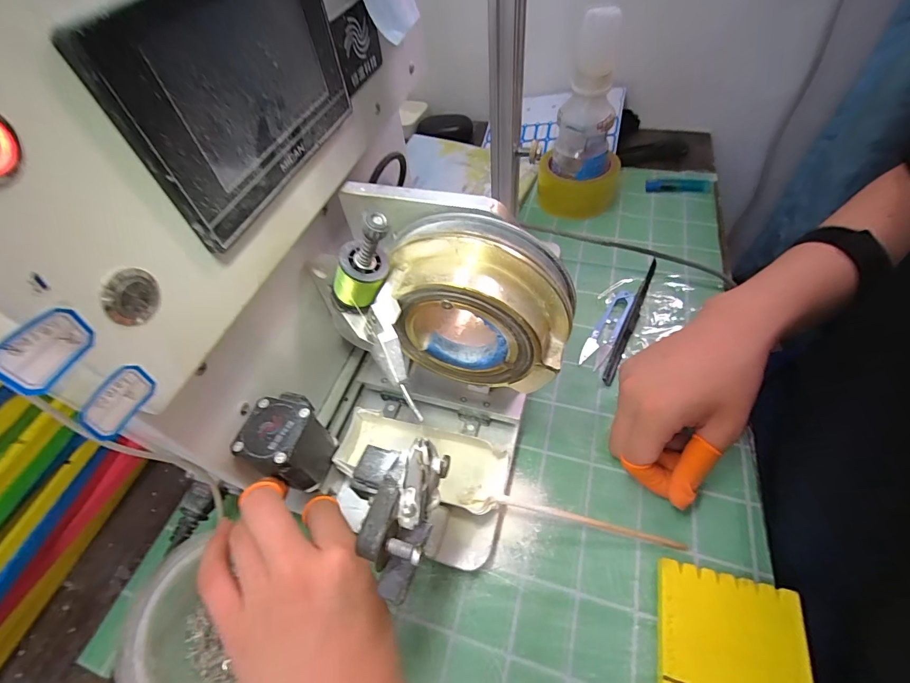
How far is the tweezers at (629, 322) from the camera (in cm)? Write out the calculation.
Edges: (656, 258), (604, 384)
Actual size across the view ≈ 13.9 cm
Apparent size = √((656 - 604)² + (384 - 258)²) = 136 px
Focal length ≈ 410 px
Distance from the camera = focal length · actual size / apparent size = 410 · 13.9 / 136 = 41.9 cm
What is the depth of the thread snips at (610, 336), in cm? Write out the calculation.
Edges: (632, 293), (594, 369)
Actual size across the view ≈ 8.7 cm
Apparent size = √((632 - 594)² + (369 - 293)²) = 85 px
Distance from the camera = focal length · actual size / apparent size = 410 · 8.7 / 85 = 42.0 cm
